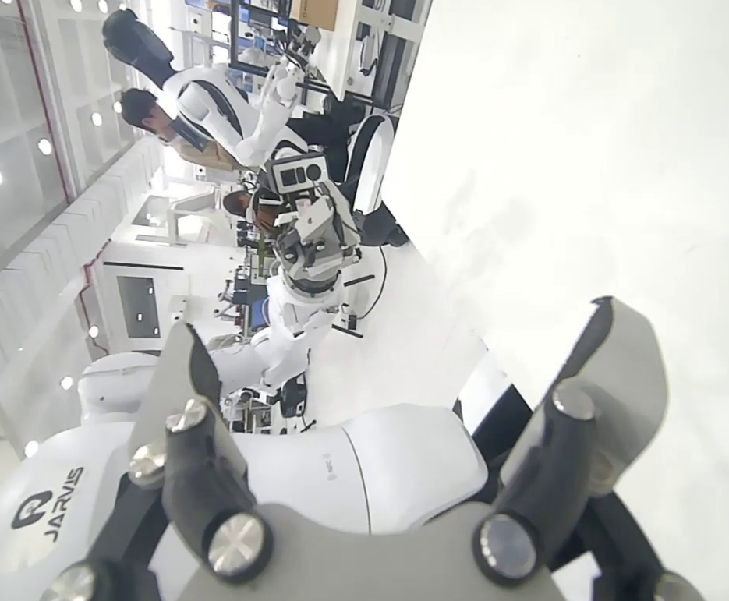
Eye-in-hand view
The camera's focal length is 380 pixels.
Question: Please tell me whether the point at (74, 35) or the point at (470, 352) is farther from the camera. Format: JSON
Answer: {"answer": "point at (74, 35)"}

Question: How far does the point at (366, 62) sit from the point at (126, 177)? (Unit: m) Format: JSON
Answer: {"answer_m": 4.45}

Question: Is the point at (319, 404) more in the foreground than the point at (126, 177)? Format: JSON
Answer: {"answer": true}

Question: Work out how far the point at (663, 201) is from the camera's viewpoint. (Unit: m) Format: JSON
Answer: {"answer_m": 0.23}

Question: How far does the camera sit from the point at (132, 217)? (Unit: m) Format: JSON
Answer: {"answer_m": 5.67}

